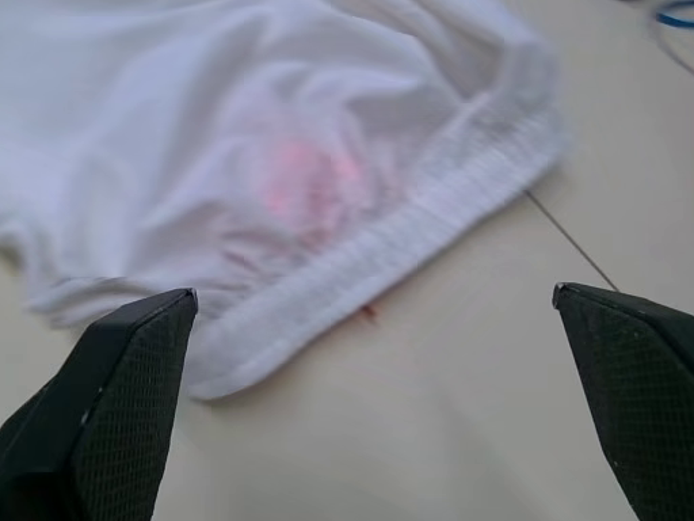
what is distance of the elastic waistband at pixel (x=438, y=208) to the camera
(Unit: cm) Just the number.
23.5
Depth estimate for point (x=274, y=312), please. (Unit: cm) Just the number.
19.6
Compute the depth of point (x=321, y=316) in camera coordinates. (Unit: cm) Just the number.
20.3
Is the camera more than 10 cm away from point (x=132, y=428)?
No.
